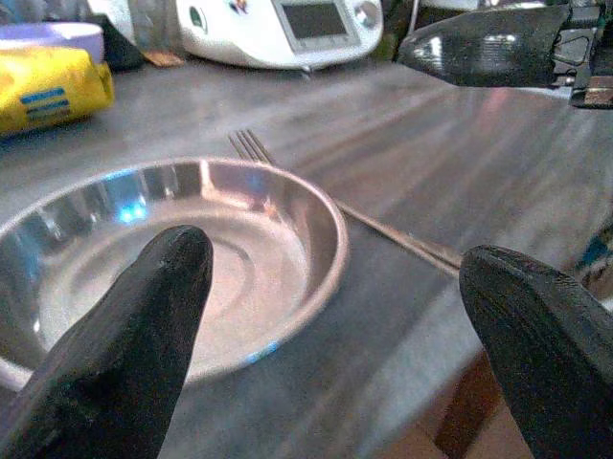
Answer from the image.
Which is more close to camera, the spot at (446, 142) or the spot at (367, 228)?
Answer:
The spot at (367, 228).
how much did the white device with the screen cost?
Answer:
can't tell from the photo
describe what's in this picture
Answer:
A shiny metal bowl and a fork sit on a dark wood-look table between black gripper fingers, with a yellow package and a white device with a screen in the background.
Camera-to-spot at (466, 16) range?
Answer:
0.164 meters.
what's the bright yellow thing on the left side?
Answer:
a yellow package or packet
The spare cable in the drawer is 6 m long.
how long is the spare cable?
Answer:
6 m
how far away is the steel bowl @ (257, 277) from the camera in this shot
Answer:
0.198 meters.
